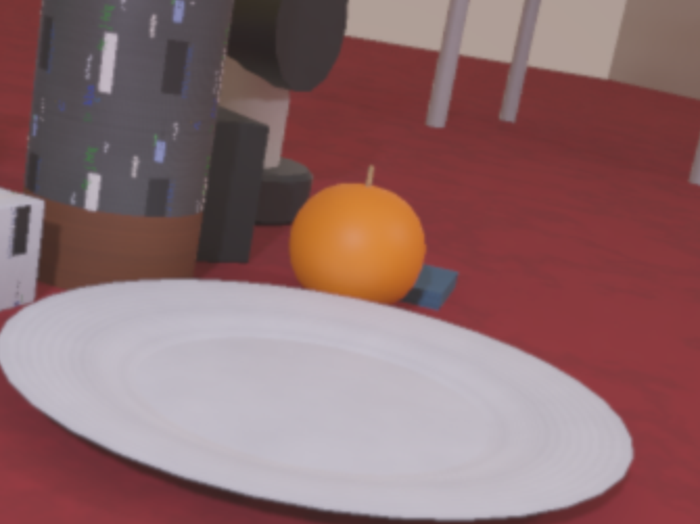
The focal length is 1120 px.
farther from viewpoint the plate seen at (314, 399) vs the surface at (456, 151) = the surface at (456, 151)
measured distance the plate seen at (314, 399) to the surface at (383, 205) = 151 millimetres
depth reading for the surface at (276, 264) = 645 millimetres
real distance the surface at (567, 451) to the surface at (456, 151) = 1000 millimetres
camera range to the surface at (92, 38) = 495 millimetres
